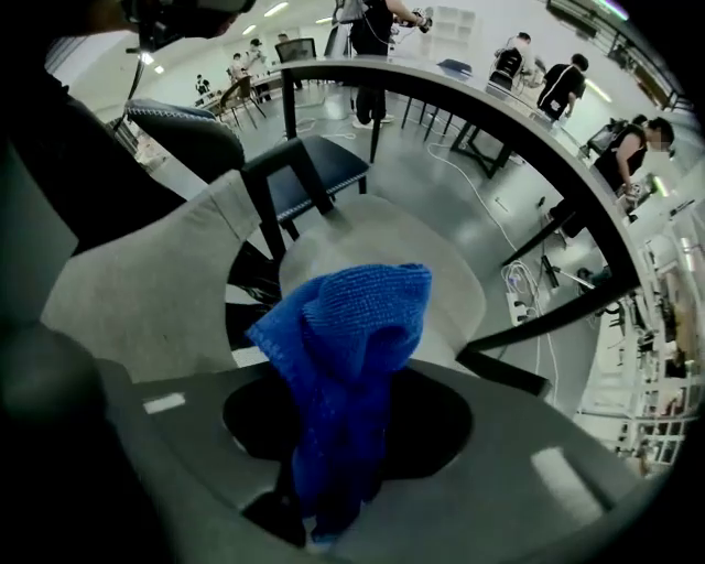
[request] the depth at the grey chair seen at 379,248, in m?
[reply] Approximately 0.347 metres.
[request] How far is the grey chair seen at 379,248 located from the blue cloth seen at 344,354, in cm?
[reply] Estimated: 30.5 centimetres.
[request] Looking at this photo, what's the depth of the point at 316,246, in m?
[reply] Its depth is about 0.361 metres.
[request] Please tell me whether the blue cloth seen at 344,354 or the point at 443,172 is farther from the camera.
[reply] That's the point at 443,172.
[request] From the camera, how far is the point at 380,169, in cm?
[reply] Its depth is about 109.5 centimetres.
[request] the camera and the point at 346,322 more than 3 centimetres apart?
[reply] Yes.
